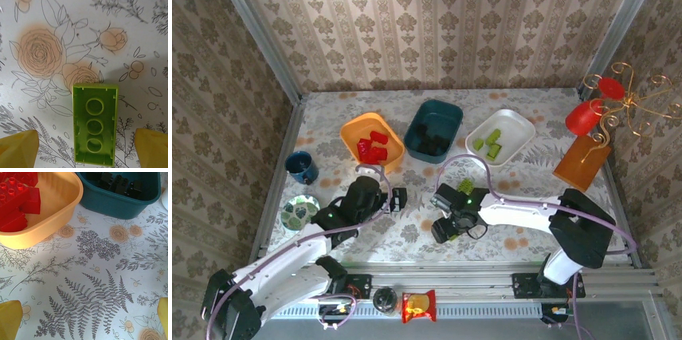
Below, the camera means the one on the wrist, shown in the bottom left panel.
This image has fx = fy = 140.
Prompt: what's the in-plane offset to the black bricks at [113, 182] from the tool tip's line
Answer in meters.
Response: 0.057 to the right, then 0.088 up

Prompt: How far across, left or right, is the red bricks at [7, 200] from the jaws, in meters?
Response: 0.113 to the left

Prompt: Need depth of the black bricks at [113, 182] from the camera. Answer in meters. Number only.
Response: 0.300

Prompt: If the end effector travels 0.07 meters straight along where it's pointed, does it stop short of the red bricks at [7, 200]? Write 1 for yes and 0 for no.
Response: 1

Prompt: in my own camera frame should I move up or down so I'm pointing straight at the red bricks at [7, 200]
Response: up

